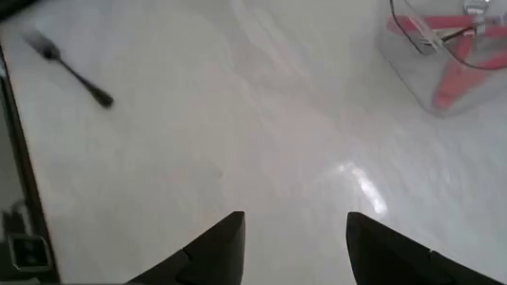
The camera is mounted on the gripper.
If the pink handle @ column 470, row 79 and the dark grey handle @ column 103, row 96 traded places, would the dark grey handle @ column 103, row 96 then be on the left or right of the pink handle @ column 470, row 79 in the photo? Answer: Right.
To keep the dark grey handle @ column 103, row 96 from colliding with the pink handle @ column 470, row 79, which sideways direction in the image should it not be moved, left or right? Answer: Right.
